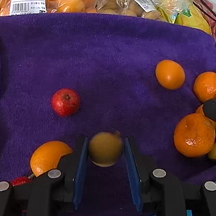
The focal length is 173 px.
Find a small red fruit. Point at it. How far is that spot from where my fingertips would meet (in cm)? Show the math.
Where the fingertips would meet: pixel (106, 141), depth ≈ 13.1 cm
Small red fruit: pixel (65, 102), depth ≈ 13.7 cm
Forward = object depth - fingertip depth = 13.7 - 13.1 = 0.6 cm
Right of the fingertips ≈ -3.2 cm
Down from the fingertips ≈ -3.0 cm
Distance = sqrt(forward^2 + right^2 + down^2) = sqrt(0.6^2 + (-3.2)^2 + (-3.0)^2) = 4.4 cm
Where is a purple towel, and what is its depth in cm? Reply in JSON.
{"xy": [98, 59], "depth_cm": 19.2}
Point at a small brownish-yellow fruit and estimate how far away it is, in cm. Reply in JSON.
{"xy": [105, 148], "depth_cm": 10.4}
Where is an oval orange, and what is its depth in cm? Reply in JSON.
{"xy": [170, 74], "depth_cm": 18.0}
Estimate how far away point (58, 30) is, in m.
0.182
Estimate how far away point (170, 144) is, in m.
0.159
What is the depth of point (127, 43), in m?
0.218
